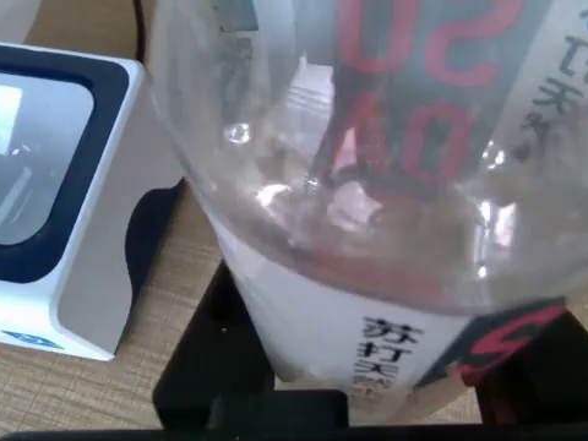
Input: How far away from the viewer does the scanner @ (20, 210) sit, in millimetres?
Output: Approx. 140mm
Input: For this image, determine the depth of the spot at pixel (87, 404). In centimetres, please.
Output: Approx. 16.8cm
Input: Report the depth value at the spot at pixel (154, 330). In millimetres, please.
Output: Approx. 181mm
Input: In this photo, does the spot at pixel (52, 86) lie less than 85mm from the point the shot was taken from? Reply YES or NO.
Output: NO
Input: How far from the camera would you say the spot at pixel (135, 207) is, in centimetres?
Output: Approx. 16.9cm
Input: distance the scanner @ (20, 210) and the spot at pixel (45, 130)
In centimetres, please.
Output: Approx. 3.3cm
